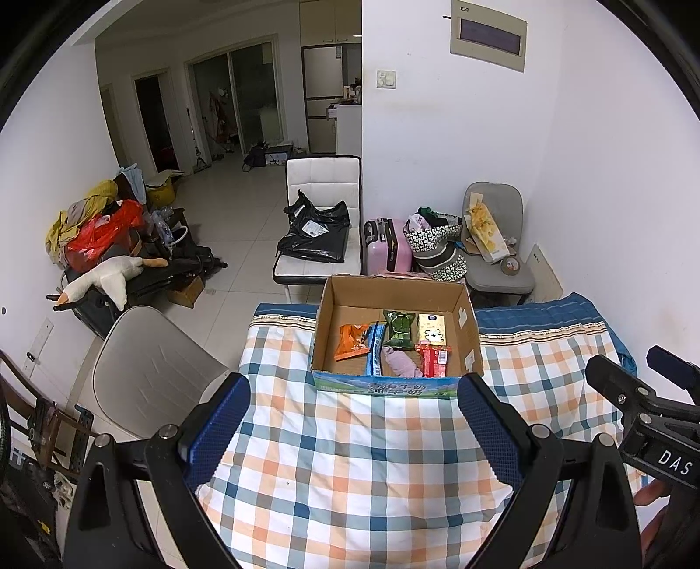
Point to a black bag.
x=316, y=226

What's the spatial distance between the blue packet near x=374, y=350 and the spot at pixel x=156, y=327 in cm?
63.0

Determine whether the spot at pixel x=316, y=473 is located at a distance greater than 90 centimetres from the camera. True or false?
False

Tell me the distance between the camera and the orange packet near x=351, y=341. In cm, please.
57.4

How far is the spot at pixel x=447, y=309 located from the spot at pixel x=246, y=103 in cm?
436.6

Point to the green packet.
x=397, y=329

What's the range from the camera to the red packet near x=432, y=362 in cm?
53.0

